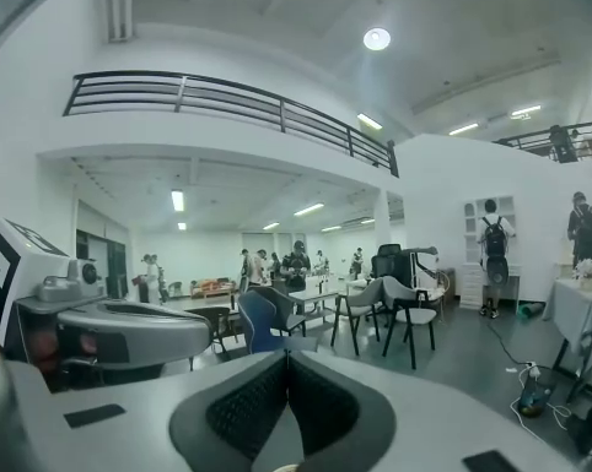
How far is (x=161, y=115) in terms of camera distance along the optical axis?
170.0 centimetres

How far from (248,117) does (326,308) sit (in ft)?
11.084

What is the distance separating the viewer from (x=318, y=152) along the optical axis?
2916 mm

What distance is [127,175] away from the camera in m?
2.490

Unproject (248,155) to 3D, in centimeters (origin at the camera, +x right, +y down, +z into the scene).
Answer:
(-60.8, -107.4, 232.4)

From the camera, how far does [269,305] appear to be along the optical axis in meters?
1.444

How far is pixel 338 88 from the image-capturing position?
3.966 metres

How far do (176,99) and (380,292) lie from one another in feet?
11.396

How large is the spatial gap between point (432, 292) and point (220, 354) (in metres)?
2.962

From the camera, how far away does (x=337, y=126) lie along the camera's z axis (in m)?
3.725

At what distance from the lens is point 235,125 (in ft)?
7.224

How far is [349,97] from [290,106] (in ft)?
7.023

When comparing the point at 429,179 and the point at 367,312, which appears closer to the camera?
the point at 367,312

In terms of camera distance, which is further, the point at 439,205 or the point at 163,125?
the point at 439,205

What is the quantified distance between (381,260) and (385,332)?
1.001 metres

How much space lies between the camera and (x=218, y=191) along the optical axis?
384.9 centimetres

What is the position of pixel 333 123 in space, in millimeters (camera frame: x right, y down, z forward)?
(806, -2429, 3698)

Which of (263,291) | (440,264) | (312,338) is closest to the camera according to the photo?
(312,338)

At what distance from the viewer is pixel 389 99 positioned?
16.372 feet

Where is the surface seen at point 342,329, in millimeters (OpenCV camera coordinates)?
(678, 1333, 2434)

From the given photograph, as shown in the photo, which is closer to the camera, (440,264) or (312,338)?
(312,338)

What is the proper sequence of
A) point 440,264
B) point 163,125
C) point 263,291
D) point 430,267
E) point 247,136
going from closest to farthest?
point 263,291
point 163,125
point 247,136
point 430,267
point 440,264

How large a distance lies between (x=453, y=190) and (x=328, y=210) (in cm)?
347.6
